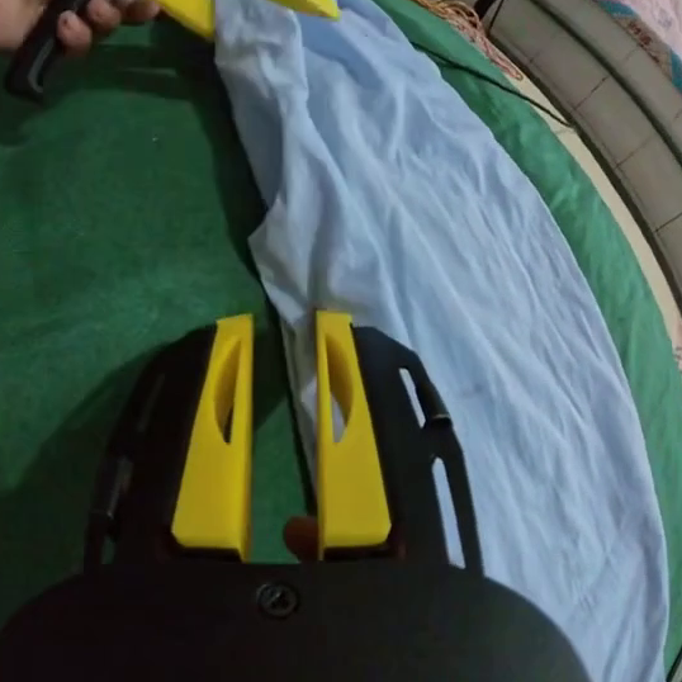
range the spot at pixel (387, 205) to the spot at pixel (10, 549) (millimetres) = 312
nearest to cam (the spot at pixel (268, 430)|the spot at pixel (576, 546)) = spot at pixel (268, 430)
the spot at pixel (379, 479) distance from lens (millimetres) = 72
